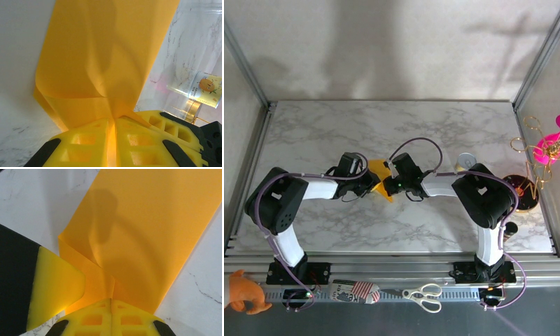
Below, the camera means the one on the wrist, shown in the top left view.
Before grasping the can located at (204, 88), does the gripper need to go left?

no

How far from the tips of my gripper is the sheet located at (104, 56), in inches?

Around 1.9 inches to the sheet located at (104, 56).

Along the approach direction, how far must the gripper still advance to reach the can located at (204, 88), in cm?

Approximately 19.8 centimetres.

